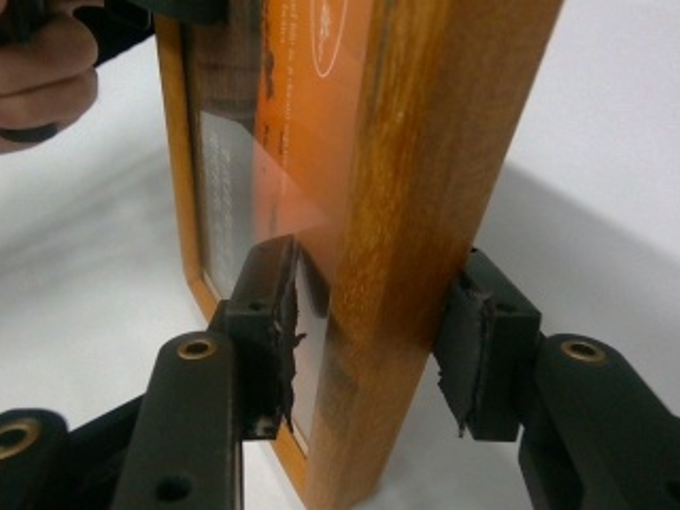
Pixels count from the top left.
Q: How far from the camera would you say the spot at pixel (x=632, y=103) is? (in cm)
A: 22cm
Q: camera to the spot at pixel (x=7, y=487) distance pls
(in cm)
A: 5cm
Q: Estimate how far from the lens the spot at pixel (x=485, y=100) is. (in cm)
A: 6cm
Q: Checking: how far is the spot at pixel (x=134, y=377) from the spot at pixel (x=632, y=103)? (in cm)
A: 26cm
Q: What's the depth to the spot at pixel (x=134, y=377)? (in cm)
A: 20cm
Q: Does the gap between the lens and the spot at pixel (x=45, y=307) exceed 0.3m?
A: No
